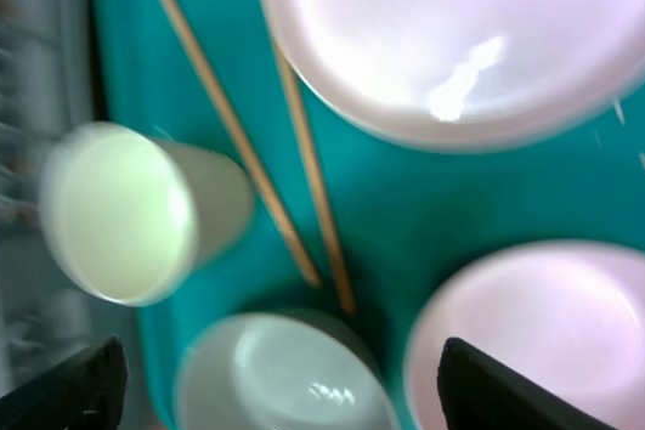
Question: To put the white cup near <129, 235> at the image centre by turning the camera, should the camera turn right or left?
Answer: Left.

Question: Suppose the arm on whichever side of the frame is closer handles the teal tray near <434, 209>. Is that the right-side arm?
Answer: Yes.

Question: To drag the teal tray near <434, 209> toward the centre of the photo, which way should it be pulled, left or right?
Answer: Left.

